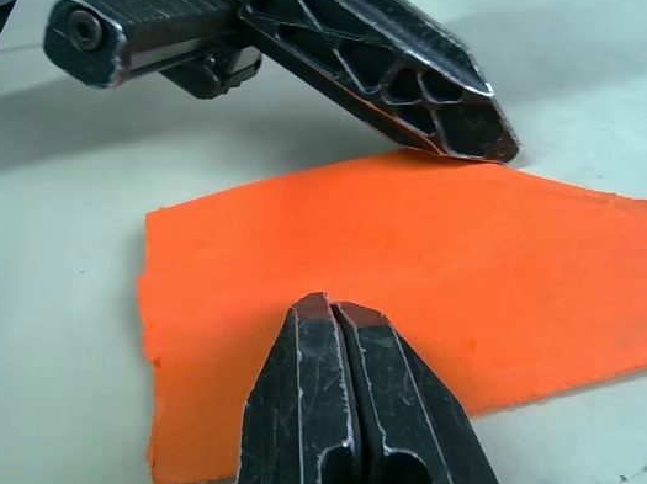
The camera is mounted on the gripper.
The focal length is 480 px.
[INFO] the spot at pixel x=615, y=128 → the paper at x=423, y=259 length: 67 mm
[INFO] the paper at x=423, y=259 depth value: 110 mm
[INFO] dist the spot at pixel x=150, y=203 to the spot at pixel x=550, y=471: 114 mm
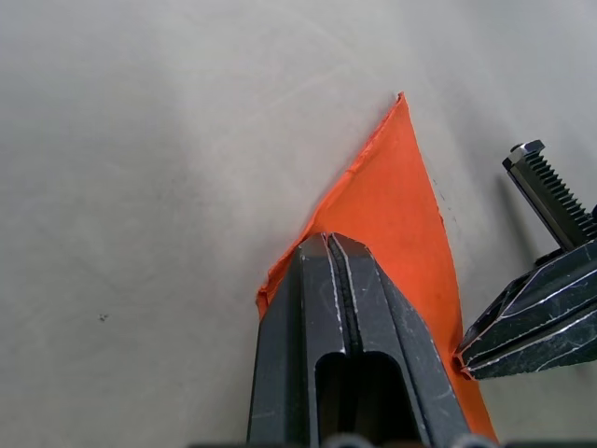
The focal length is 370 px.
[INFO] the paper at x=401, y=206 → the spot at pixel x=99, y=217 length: 89 mm
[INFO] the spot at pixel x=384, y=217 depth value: 117 mm
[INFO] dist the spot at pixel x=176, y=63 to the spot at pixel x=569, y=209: 157 mm
